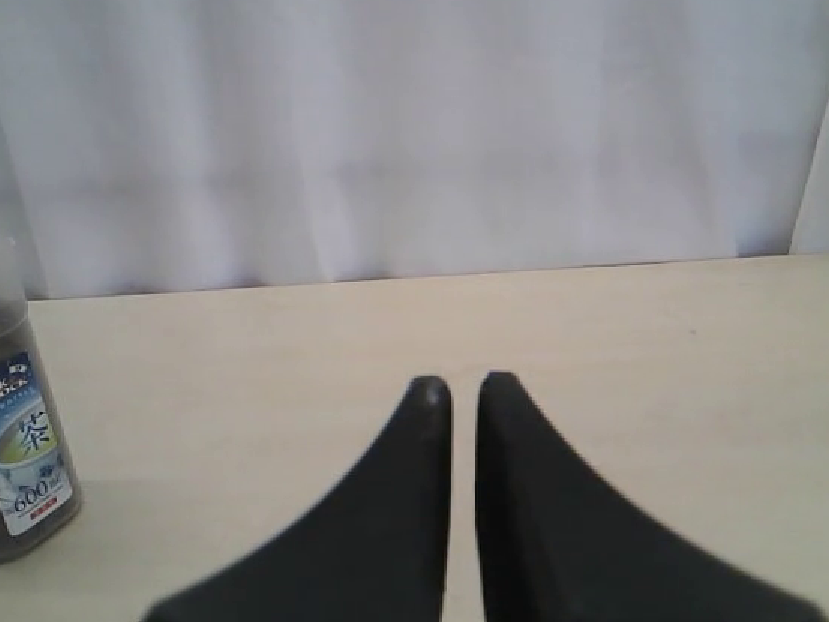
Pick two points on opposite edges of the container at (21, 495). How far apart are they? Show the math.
Physical size ≈ 15.3 cm
Opposite edges: (20, 281), (20, 555)
Apparent size = 555 - 281 = 274 px
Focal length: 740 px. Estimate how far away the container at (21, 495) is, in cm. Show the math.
Distance from the camera = focal length * physical size / apparent size = 740 * 15.3 / 274 = 41.3 cm
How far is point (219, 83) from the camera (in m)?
0.650
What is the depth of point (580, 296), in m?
0.659
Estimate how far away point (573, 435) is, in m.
0.477
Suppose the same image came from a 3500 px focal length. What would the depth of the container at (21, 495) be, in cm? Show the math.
Distance from the camera = focal length * physical size / apparent size = 3500 * 15.3 / 274 = 195.4 cm
